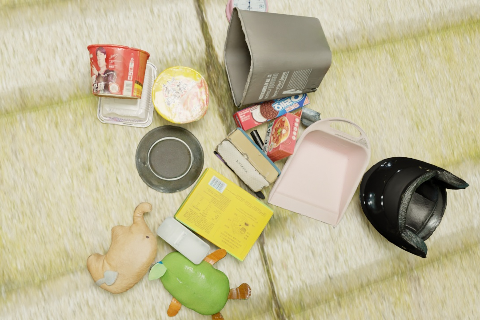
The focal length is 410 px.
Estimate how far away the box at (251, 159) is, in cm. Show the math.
Edge pixels: (225, 137), (270, 184)
Physical span: about 16.9 cm
Span in pixels = sqrt((270 - 225)^2 + (184 - 137)^2) = 65 px
Depth = focal length * physical span / span in pixels = 410 * 16.9 / 65 = 106.6 cm
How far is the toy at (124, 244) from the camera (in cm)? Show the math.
Edge pixels: (151, 205), (91, 278)
Physical span: about 22.9 cm
Span in pixels = sqrt((151 - 91)^2 + (278 - 205)^2) = 94 px
Depth = focal length * physical span / span in pixels = 410 * 22.9 / 94 = 99.9 cm
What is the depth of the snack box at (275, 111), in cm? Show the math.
Edge pixels: (236, 123), (306, 93)
Physical span: about 20.8 cm
Span in pixels = sqrt((306 - 236)^2 + (123 - 93)^2) = 76 px
Depth = focal length * physical span / span in pixels = 410 * 20.8 / 76 = 112.2 cm
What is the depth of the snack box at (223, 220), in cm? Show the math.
Edge pixels: (190, 191), (258, 237)
Physical span: about 21.3 cm
Span in pixels = sqrt((258 - 190)^2 + (237 - 191)^2) = 82 px
Depth = focal length * physical span / span in pixels = 410 * 21.3 / 82 = 106.5 cm
